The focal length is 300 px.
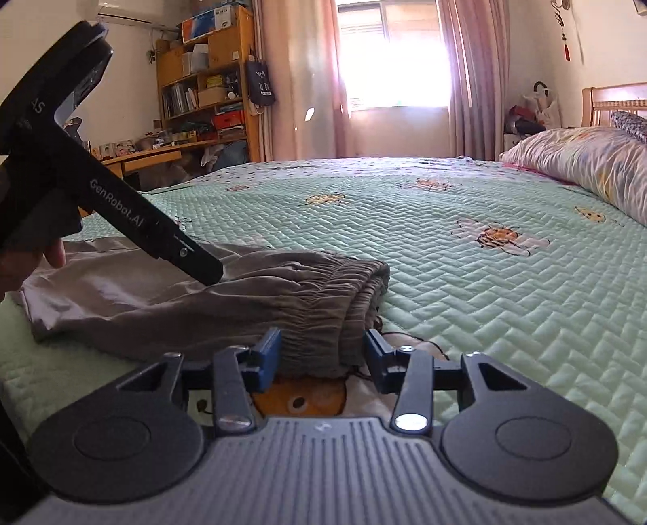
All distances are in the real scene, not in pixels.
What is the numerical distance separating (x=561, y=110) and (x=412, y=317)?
2.534 m

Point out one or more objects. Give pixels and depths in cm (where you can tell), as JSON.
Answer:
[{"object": "cluttered bookshelf", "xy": [206, 77], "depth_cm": 224.5}, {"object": "pillow", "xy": [586, 162]}]

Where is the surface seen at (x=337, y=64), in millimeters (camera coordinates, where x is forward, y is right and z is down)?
(2188, 116, -1703)

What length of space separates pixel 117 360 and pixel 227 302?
10.6 centimetres

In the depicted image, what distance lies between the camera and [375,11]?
7.821ft

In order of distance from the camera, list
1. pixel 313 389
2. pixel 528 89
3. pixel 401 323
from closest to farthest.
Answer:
pixel 313 389 < pixel 401 323 < pixel 528 89

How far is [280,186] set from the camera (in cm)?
85.6

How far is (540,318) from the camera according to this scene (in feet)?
0.595

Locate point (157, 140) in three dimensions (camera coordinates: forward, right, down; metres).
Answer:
(2.150, -1.426, -1.052)

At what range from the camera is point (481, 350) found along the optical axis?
16.5 cm

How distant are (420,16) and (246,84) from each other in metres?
1.943

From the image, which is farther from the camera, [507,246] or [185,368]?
[507,246]

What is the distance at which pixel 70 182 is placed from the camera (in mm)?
102

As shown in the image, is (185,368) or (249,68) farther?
(249,68)

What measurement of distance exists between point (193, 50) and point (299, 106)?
3.899 feet

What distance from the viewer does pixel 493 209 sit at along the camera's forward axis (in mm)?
475

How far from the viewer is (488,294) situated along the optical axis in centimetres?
22.3

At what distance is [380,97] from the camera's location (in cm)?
232.1
